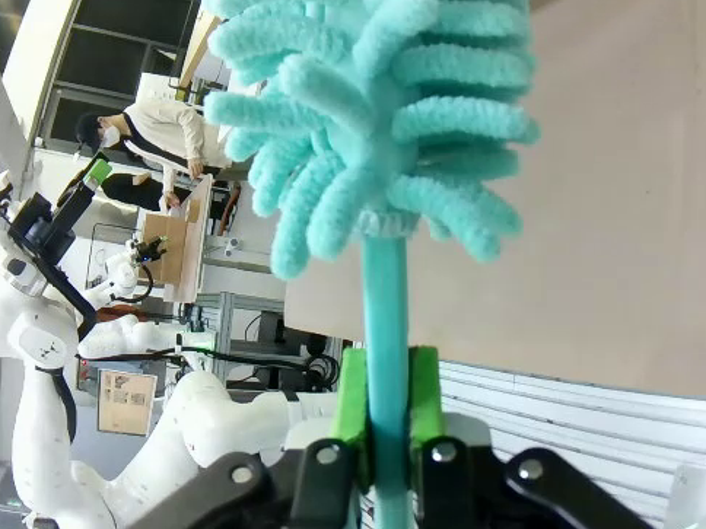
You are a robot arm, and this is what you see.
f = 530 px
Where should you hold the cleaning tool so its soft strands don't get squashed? By its straight handle
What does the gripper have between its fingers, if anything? It is holding a fluffy teal duster by the handle.
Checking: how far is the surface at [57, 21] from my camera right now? 496.7 cm.
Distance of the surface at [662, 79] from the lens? 41.2 cm.
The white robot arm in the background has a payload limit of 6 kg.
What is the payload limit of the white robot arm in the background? Its payload limit is 6 kg.
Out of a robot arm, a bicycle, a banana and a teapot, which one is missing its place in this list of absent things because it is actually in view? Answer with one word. Robot
